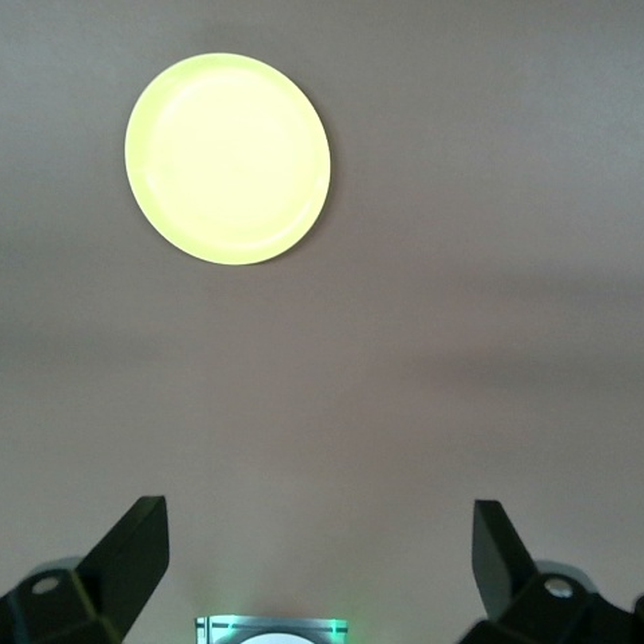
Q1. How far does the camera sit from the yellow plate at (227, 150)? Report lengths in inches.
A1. 19.0 in

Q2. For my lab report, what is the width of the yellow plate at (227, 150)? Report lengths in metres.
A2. 0.187 m

